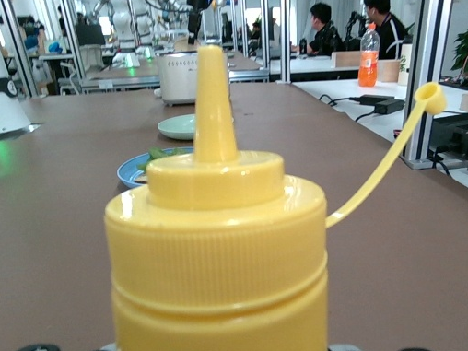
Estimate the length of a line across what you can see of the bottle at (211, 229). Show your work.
Actual size ~ 5.1 cm
Edges: (105, 229), (325, 229)
Apparent size = 325 - 105 = 220 px
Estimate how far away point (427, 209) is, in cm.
51.2
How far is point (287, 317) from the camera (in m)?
0.080
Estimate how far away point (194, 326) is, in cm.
7.5
